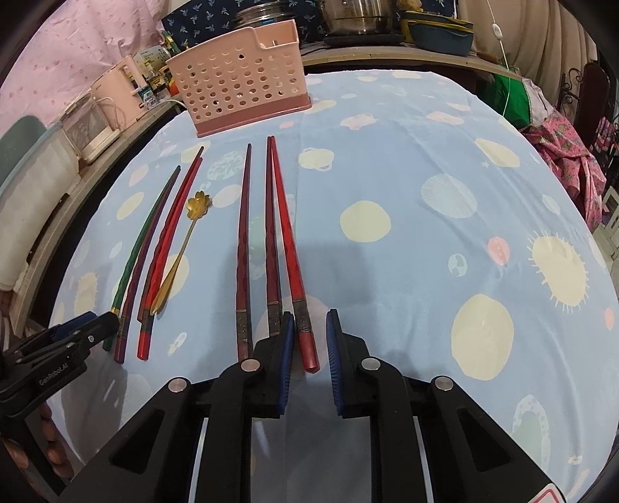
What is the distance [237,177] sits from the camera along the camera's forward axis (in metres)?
0.216

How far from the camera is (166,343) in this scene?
13.4cm

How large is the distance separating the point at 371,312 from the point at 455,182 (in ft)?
0.420

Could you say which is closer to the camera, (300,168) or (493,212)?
(493,212)

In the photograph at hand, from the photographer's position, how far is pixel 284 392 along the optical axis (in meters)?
0.071

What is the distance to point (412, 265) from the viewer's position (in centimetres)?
13.1

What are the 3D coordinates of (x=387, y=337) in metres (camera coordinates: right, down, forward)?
(0.038, 0.039, 0.113)

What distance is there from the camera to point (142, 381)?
0.393ft

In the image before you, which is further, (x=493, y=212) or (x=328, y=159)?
(x=328, y=159)

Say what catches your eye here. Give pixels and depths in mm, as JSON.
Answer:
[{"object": "bright red chopstick", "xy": [288, 248], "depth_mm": 154}]

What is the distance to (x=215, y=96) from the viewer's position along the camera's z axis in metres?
0.258

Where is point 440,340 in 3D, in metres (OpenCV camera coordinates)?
(0.066, 0.041, 0.105)

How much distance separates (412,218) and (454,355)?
9.2 centimetres

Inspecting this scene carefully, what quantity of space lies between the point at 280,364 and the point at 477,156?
23.8 cm

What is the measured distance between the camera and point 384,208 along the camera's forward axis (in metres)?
0.158

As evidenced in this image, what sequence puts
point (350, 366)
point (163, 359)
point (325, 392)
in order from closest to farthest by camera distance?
point (350, 366) → point (325, 392) → point (163, 359)

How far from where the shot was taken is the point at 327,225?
0.159m

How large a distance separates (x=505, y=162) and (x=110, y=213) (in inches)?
19.67
